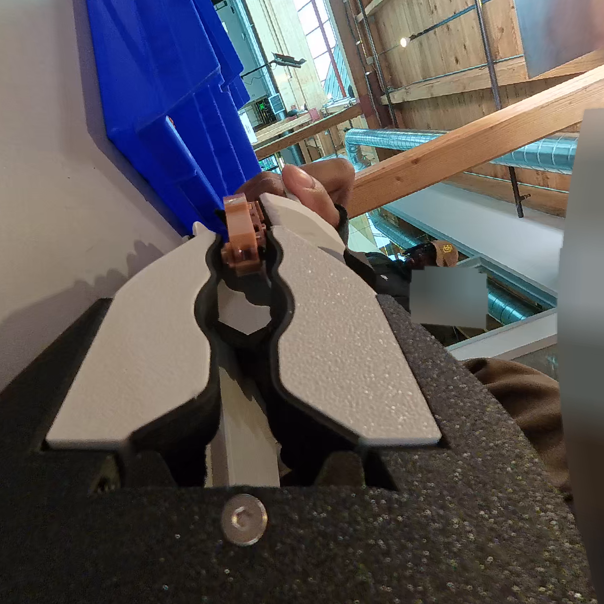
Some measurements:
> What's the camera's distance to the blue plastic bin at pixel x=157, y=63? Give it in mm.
271 millimeters.
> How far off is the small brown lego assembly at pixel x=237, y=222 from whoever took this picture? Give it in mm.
121 millimeters.
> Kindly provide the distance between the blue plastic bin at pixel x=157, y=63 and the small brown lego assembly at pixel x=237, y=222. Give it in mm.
242 millimeters.
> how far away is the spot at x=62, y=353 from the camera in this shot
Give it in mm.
74 millimeters.
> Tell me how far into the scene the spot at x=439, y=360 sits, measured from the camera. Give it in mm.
84 millimeters.
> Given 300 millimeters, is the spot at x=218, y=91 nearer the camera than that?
No.
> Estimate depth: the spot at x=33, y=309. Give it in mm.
132 millimeters.
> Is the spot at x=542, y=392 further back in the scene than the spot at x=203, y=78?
Yes.
